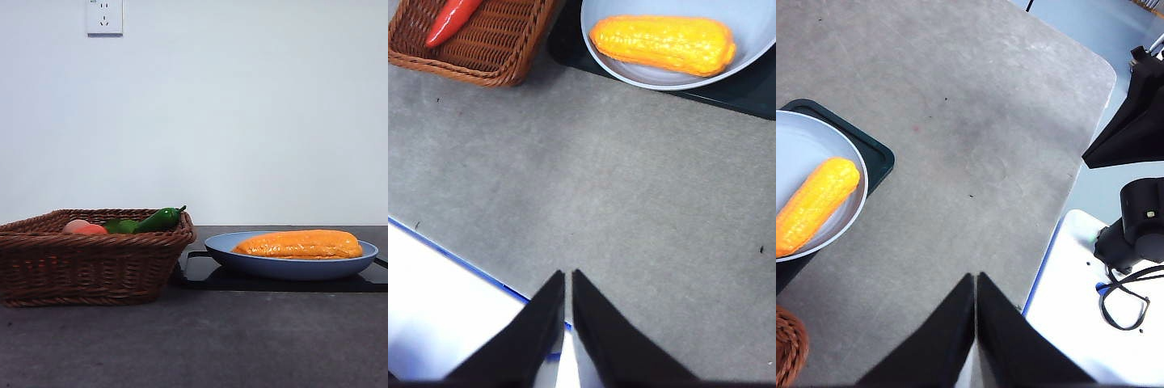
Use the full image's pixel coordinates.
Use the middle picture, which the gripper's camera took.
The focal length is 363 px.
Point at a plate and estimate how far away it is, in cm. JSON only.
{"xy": [770, 24], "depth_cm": 32.3}
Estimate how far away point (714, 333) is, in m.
0.29
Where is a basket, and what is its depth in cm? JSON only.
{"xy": [492, 48], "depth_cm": 42.0}
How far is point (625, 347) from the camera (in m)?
0.07
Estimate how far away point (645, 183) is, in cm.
33.9
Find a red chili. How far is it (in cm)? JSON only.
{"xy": [451, 20], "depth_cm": 43.2}
